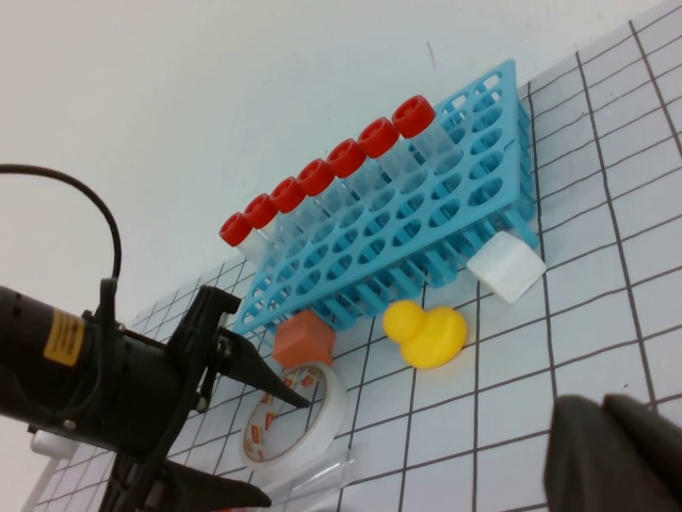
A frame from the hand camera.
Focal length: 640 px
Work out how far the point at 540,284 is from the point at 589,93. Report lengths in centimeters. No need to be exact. 19 centimeters
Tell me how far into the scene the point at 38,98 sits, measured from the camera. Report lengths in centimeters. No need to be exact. 69 centimeters
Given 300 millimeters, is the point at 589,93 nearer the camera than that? no
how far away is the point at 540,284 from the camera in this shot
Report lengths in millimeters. 394 millimeters
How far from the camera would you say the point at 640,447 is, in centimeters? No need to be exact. 9 centimeters
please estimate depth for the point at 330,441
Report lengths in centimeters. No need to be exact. 42 centimeters
